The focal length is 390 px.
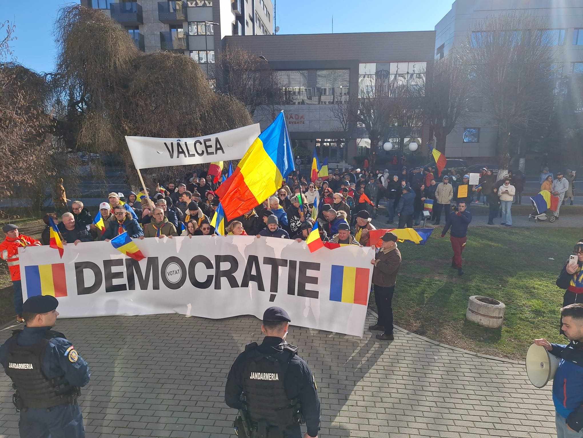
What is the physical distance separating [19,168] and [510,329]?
11.4 m

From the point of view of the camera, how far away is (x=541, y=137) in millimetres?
35344

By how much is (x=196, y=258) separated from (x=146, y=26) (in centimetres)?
3952

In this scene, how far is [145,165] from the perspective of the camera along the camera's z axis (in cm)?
761

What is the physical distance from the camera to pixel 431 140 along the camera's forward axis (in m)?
37.1

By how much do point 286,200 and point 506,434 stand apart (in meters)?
8.53

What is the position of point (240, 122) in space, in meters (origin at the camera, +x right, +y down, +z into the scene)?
(-2.48, -4.64, 18.69)

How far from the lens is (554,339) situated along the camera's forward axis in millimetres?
6270

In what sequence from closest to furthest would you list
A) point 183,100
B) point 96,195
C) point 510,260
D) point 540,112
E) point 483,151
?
point 510,260
point 183,100
point 96,195
point 540,112
point 483,151

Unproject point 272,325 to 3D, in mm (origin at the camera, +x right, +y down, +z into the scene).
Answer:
(-138, 789, 2854)

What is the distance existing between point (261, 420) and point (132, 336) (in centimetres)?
408

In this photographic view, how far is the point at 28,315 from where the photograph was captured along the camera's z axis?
3.00 metres

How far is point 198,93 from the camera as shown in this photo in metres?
15.8

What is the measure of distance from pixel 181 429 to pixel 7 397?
2.32 metres

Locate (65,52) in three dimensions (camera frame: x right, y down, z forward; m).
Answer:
(-8.35, -6.15, 14.25)

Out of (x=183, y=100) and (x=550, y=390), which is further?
(x=183, y=100)

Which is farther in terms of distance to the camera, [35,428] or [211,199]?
[211,199]

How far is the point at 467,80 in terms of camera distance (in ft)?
95.1

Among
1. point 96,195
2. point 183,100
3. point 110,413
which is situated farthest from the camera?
point 96,195

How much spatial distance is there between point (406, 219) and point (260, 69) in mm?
26408

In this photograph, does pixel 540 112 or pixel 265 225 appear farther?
pixel 540 112

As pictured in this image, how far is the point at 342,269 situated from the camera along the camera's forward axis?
610 cm

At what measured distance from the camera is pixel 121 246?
652 cm
